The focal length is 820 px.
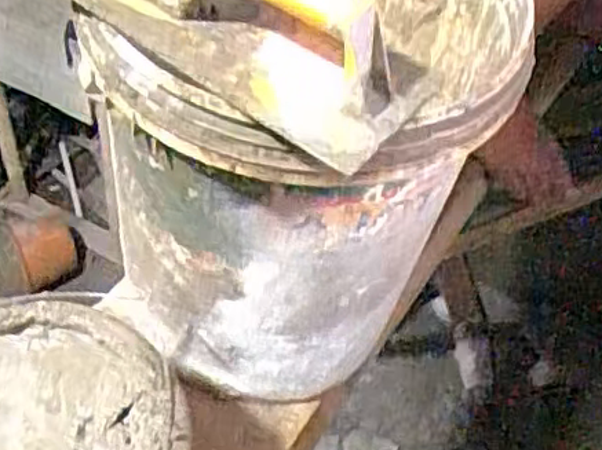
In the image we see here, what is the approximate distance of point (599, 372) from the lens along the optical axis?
2160 mm

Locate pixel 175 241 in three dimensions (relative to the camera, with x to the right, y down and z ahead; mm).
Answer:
(-93, 12, 607)

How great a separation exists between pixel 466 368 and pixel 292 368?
1744mm

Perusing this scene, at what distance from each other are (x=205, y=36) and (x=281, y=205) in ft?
0.377

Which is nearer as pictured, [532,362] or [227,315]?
[227,315]

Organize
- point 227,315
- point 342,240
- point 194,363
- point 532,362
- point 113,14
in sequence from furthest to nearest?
point 532,362 → point 194,363 → point 227,315 → point 342,240 → point 113,14

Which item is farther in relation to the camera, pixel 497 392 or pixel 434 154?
pixel 497 392

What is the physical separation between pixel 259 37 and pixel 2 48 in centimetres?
177.9

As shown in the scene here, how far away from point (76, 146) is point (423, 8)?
1.850 metres

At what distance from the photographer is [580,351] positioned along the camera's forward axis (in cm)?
216.7

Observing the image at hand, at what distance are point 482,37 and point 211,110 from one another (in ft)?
0.822

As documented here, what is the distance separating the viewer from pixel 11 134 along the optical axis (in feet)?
7.701

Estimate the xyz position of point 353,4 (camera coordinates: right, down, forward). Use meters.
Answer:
(0.029, -0.123, 0.472)

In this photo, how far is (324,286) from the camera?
24.32 inches

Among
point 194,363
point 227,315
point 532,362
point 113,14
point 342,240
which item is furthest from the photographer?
point 532,362

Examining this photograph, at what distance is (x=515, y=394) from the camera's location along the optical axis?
232.6cm

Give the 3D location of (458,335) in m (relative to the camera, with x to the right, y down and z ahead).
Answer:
(0.444, 0.314, 2.336)

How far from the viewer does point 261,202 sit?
0.535 metres

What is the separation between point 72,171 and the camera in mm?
2429

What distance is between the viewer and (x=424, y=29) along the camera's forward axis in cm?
71.1

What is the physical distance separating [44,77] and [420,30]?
5.271 feet

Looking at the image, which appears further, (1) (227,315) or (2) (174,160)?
(1) (227,315)

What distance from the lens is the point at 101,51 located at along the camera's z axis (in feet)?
1.666
